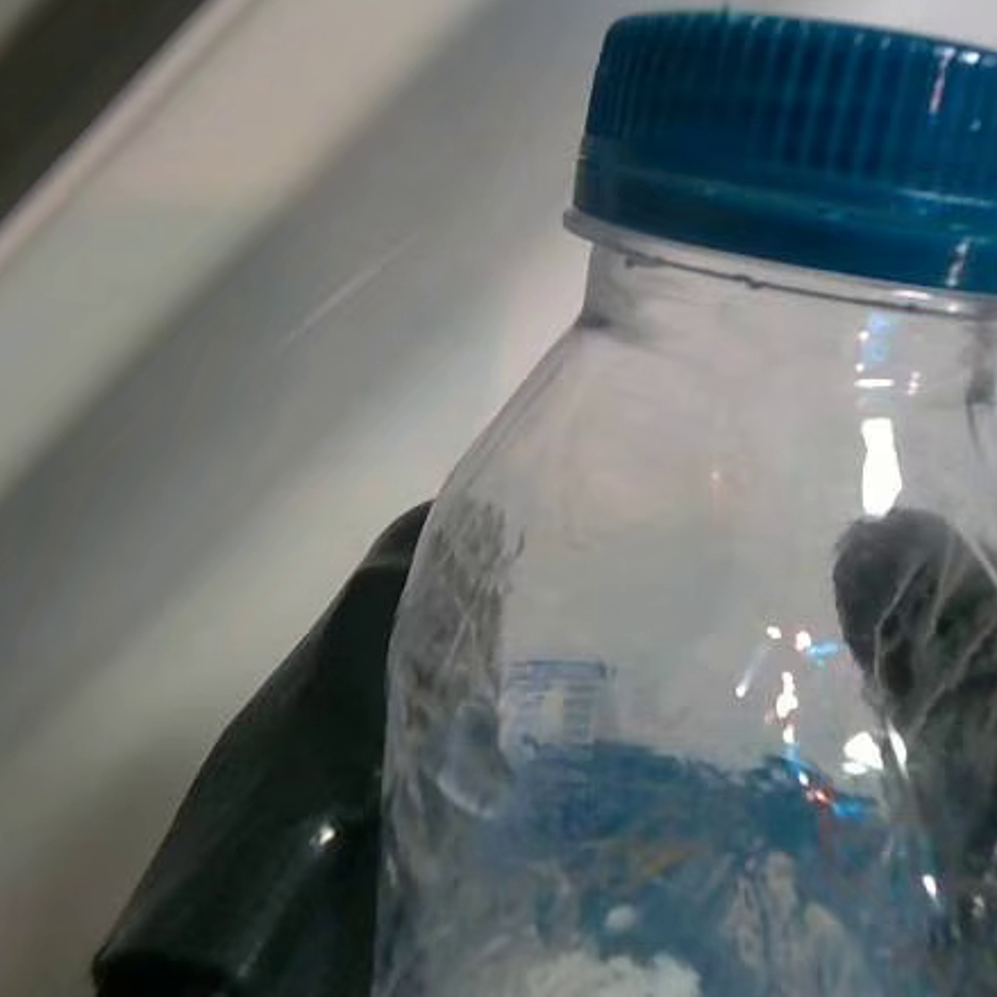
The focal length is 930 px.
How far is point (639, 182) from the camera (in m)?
0.061
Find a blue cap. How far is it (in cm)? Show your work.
Location: (905, 157)
Endpoints: (812, 267), (855, 28)
Apparent span = √((855 − 812)² + (267 − 28)²) = 243 px
Real span ≈ 1.5 cm
Distance from the camera = focal length × real span / apparent span = 930 × 1.5 / 243 = 5.7 cm
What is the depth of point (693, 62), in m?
0.058
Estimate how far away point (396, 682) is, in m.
0.066
